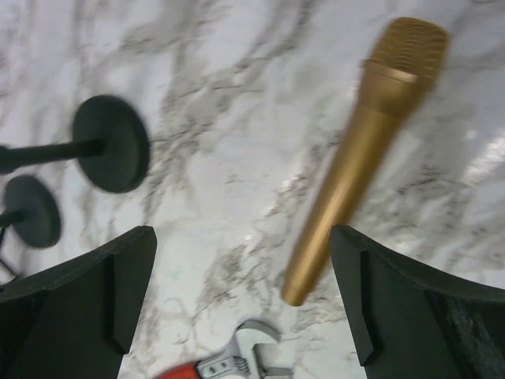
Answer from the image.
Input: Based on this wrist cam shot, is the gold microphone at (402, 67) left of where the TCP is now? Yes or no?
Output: No
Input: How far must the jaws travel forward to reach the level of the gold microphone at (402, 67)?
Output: Approx. 9.2 cm.
